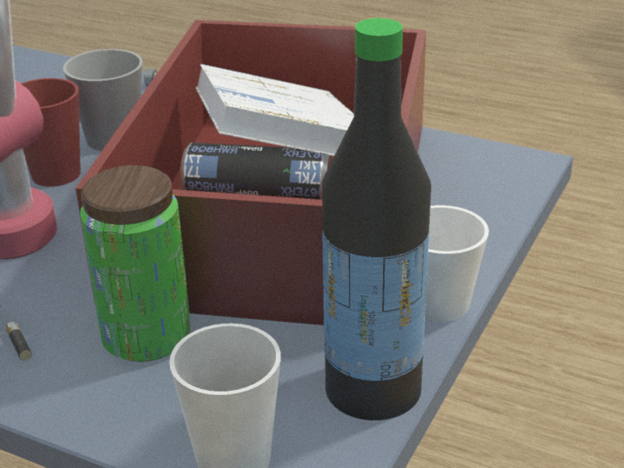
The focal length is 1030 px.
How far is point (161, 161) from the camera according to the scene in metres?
1.052

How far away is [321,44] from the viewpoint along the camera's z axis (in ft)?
3.767

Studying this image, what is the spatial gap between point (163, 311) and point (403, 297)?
0.207 metres

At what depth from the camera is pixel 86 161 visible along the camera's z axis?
1143 millimetres

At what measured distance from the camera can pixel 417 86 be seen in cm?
105.0

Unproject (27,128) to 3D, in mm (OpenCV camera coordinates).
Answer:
(-260, -97, 947)

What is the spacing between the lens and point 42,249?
3.268 ft

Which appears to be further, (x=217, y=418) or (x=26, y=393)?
(x=26, y=393)

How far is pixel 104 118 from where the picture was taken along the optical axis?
113.2 cm

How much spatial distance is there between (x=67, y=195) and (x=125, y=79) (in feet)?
0.462

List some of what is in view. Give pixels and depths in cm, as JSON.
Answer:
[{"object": "battery", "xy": [18, 341], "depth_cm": 86.1}]

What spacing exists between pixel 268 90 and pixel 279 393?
1.110ft

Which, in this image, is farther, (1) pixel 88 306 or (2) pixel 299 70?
(2) pixel 299 70

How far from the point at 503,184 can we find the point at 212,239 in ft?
1.198

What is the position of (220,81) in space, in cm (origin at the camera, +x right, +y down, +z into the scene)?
(-8.9, -14.7, 99.9)

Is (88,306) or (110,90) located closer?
(88,306)

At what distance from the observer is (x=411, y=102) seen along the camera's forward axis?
38.45 inches

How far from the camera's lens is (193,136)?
116.3 cm
